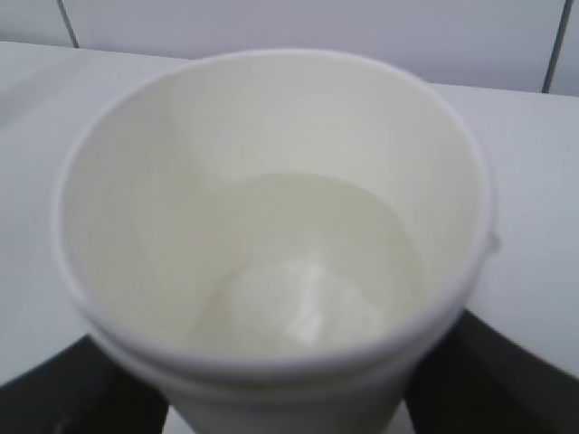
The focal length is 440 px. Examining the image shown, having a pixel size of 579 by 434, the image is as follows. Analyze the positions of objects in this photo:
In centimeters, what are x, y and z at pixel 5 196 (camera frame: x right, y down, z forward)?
(-15.5, -0.2, 24.3)

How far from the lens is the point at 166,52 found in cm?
39.2

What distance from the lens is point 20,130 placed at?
0.301 m

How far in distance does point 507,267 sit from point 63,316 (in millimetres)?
173

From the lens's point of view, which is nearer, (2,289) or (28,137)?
(2,289)

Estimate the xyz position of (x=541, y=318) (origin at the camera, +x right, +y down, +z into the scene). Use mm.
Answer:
(86, 40, 153)

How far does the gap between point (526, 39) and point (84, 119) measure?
0.290 meters

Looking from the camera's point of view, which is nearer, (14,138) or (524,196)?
(524,196)

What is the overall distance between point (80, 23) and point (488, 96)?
353 millimetres

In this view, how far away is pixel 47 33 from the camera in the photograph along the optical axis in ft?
1.410

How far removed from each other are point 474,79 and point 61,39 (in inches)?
14.56

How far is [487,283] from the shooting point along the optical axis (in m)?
0.167

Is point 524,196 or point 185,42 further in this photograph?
point 185,42

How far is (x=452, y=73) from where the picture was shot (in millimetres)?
307

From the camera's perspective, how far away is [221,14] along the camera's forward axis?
0.348 metres

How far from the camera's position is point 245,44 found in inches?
14.08

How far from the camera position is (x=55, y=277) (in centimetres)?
19.3
